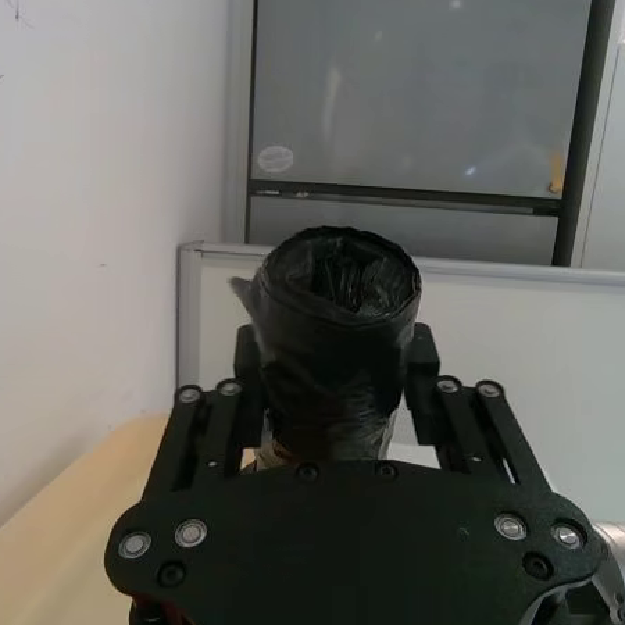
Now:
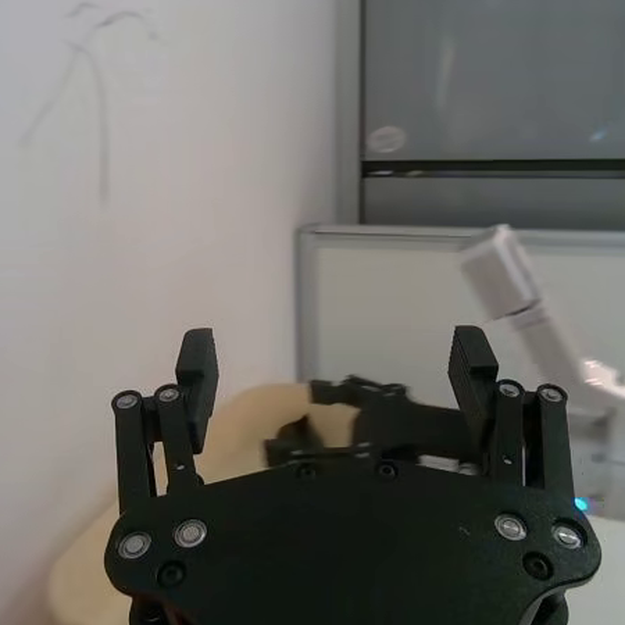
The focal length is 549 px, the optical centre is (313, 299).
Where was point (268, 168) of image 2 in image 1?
[150, 179]
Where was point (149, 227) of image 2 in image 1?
[5, 235]
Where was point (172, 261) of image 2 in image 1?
[33, 276]
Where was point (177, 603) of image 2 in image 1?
on the gripper
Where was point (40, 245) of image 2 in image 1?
out of view
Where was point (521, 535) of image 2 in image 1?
on the gripper
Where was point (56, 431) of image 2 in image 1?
out of view
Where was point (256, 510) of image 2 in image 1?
on the gripper
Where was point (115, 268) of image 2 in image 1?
out of view
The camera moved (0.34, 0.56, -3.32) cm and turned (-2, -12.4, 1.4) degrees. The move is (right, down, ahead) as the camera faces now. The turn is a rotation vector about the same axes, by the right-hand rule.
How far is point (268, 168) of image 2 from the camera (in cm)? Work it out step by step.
Match in image 1: (150, 179)
Lens distortion: small
With the camera's turn undone = (150, 179) rotated by (2, 12.4, -1.4) degrees = (270, 166)
Shift in x = 270 − 268 = 2 px, too small to triangulate
Depth by eye ≈ 80.4 cm
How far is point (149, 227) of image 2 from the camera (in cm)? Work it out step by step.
Match in image 1: (5, 235)
Lens distortion: small
With the camera's turn undone = (5, 235) rotated by (2, 12.4, -1.4) degrees = (144, 228)
Shift in x = 144 − 149 = -5 px, too small to triangulate
Depth by eye ≈ 51.6 cm
